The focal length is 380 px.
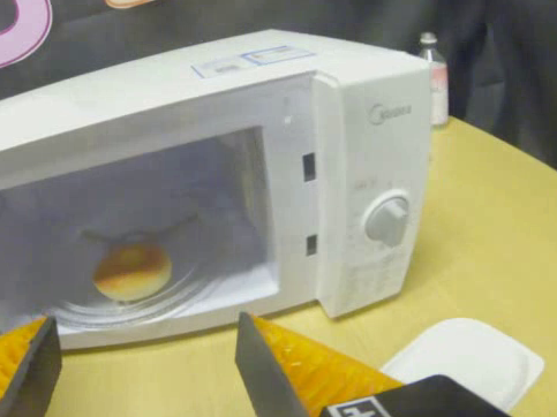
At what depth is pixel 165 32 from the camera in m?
0.542

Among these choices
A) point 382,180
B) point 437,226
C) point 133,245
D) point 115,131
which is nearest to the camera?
point 115,131

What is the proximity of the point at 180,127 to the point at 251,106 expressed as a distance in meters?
0.047

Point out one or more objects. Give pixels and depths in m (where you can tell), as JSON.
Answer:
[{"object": "white microwave oven", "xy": [212, 127], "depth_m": 0.221}, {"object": "white dish", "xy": [472, 363]}, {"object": "bun", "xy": [134, 272], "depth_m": 0.350}]

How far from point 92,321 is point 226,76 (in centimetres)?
27.2

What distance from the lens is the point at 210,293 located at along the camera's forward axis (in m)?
0.332

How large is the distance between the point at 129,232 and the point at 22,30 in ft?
1.504

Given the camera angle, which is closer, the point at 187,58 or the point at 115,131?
the point at 115,131

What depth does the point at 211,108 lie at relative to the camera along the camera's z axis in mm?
213

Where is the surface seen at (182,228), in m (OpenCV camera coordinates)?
(-0.109, 0.027, 0.414)

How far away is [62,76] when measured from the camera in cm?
52.2

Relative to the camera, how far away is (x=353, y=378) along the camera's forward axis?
0.104 meters

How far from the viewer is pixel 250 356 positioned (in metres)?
0.133

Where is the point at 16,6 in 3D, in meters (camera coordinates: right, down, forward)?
(-0.416, -0.399, 0.416)

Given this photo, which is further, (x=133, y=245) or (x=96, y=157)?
(x=133, y=245)

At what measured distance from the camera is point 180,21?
53.8 centimetres

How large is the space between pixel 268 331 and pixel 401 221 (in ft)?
0.592

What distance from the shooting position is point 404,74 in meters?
0.218
